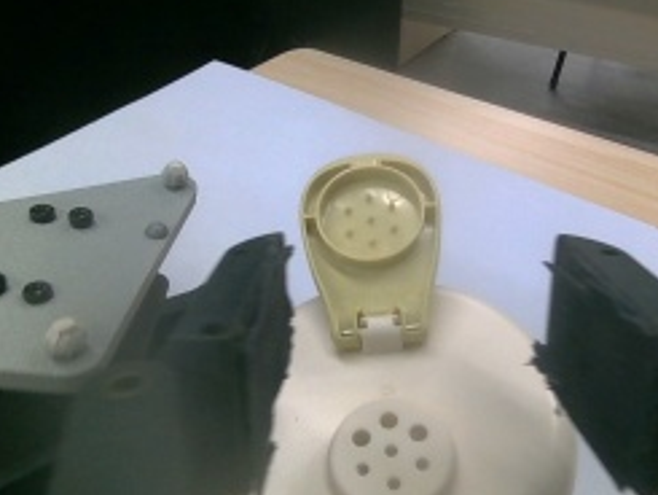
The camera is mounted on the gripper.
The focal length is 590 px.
Q1. Which sits further from the lens, the yellow flip cap at column 369, row 248 or the white jar at column 390, row 455?
A1. the yellow flip cap

Q2. depth of the surface at column 527, row 458
(Unit: cm)
A2. roughly 10.0 centimeters

Q3. What's the z-distance of the surface at column 30, row 286 from the camera in cm?
A3. roughly 9.7 centimeters

Q4. What's the depth of the surface at column 162, row 184 in this frame in cm?
A4. roughly 13.0 centimeters

Q5. For this image, determine the depth of the surface at column 484, row 308. (Unit: cm)
A5. roughly 14.0 centimeters

